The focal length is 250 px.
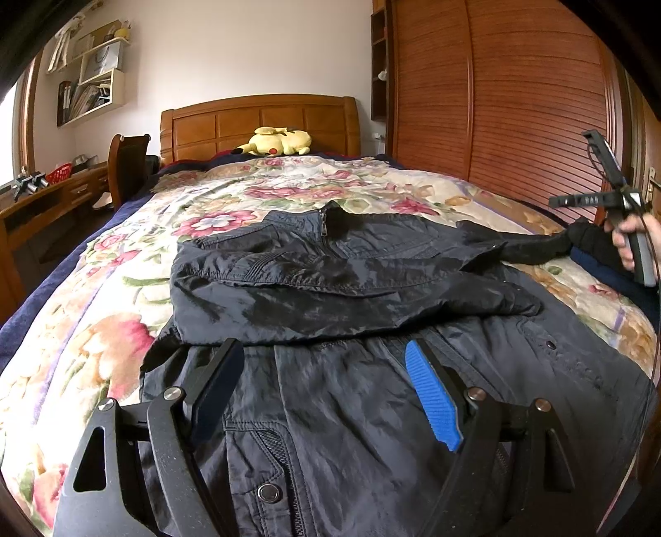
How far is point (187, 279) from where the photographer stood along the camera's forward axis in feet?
0.913

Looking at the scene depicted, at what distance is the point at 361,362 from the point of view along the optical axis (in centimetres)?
20.0

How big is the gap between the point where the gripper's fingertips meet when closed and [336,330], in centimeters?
10.5

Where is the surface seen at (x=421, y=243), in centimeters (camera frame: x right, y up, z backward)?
(16.3, 5.7, -40.6)

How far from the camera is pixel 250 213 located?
1.978 feet

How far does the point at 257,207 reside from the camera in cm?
65.2

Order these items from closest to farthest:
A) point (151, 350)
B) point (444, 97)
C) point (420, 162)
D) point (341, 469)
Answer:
point (341, 469)
point (151, 350)
point (444, 97)
point (420, 162)

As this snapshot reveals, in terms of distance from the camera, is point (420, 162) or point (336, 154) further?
point (336, 154)

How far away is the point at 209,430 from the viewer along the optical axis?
0.068 meters

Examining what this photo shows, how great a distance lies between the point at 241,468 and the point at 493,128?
3.962 feet

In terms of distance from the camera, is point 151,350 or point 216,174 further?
point 216,174

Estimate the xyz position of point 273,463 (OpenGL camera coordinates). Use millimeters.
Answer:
(-32, -119, -129)

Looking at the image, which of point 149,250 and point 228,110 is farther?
point 228,110

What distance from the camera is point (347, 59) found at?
1.414 meters

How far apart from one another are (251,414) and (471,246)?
398mm

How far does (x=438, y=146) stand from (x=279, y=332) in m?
1.300

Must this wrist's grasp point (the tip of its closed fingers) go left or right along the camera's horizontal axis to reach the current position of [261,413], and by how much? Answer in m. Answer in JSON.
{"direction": "left", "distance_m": 0.045}

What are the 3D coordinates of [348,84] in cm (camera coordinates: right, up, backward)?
(18.2, 147.2, -152.9)

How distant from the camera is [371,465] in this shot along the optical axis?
0.119 m

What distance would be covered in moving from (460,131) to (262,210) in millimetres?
982

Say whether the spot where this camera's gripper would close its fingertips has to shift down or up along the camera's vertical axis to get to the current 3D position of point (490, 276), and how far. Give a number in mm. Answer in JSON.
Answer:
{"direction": "up", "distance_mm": 36}

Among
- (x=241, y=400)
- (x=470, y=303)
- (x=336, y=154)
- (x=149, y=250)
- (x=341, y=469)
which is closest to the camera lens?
(x=341, y=469)

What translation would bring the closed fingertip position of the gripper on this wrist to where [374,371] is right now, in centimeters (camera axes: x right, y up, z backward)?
(4.0, -3.9, -6.0)

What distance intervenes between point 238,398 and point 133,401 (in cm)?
11.0

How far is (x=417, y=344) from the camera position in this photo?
4.21 inches

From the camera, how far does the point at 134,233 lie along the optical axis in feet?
1.761

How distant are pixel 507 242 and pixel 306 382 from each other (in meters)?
0.411
